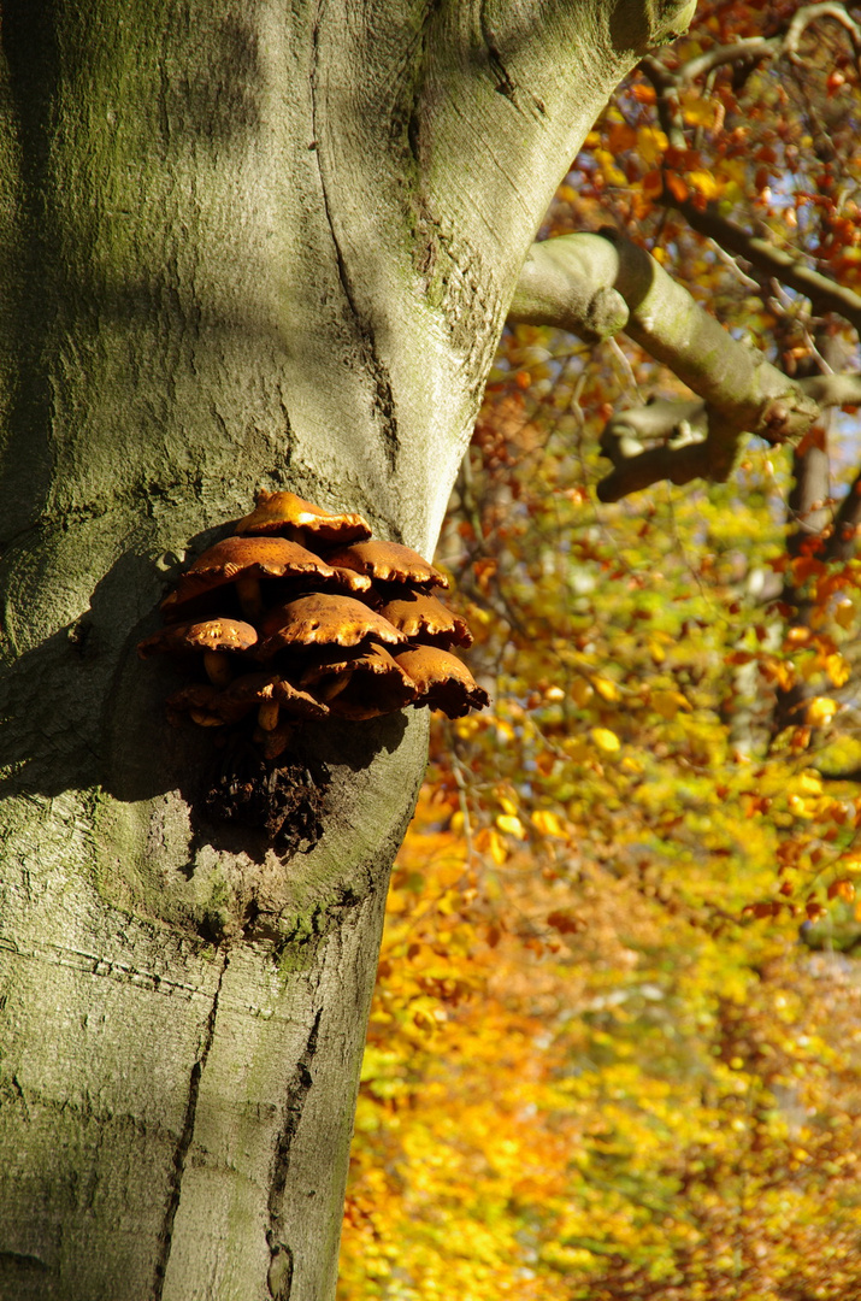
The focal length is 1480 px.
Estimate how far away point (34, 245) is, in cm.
116.2
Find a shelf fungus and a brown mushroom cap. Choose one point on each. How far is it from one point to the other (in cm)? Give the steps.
Shelf fungus: pixel (305, 645), depth ≈ 98.1 cm
Brown mushroom cap: pixel (247, 566), depth ≈ 98.9 cm
Gap in the image plane ≈ 6.5 cm
Depth gap = 98.9 − 98.1 = 0.8 cm
Distance = √(gap in the image plane² + depth gap²) = √(6.5² + 0.8²) = 6.5 cm
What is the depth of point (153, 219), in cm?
116.0
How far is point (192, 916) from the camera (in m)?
1.021
